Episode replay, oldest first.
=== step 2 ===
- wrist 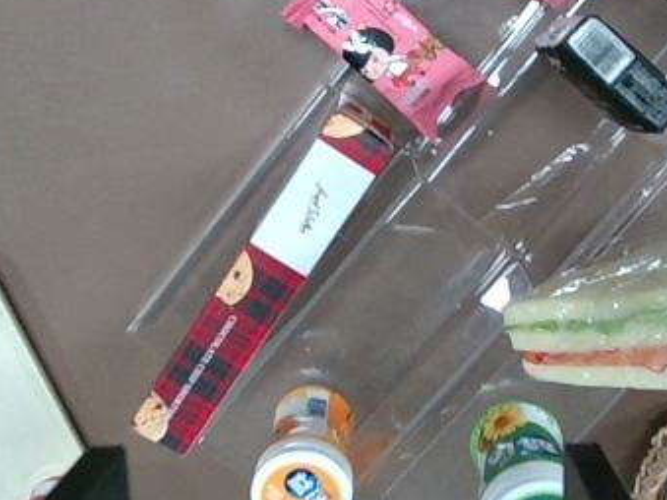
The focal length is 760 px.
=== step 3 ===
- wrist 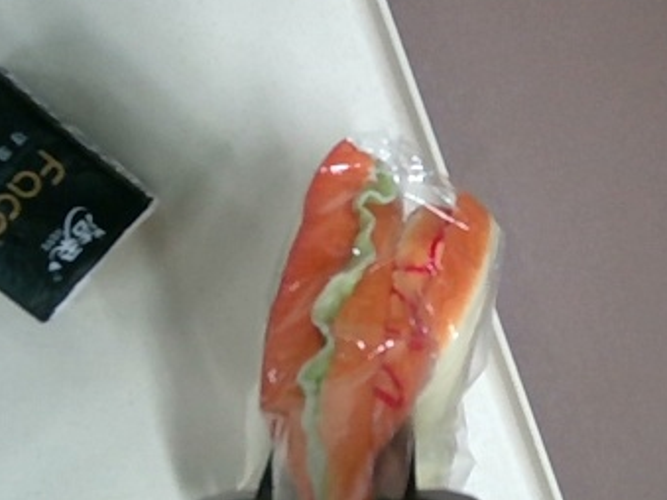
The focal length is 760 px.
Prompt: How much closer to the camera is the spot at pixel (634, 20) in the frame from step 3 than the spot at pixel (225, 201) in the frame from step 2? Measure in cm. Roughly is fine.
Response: 27

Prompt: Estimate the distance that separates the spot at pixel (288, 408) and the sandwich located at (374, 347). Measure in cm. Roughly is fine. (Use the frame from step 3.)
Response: 2

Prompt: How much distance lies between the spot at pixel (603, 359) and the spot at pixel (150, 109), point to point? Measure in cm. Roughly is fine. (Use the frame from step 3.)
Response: 20

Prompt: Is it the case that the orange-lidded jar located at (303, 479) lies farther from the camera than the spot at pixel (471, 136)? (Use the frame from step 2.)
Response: no

